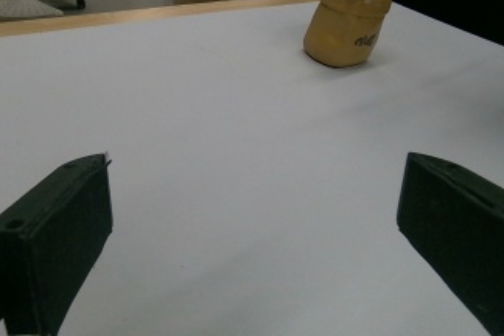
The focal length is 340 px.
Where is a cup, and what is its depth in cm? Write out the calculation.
Position in the image: (346, 28)
Edges: (314, 10), (376, 35)
Size in the image = sqrt((376 - 314)^2 + (35 - 10)^2) = 67 px
True size ≈ 7.4 cm
Distance = focal length * true size / size in the image = 340 * 7.4 / 67 = 37.6 cm
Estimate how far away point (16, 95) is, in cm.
28.0
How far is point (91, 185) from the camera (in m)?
0.082
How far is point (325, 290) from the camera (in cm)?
17.8
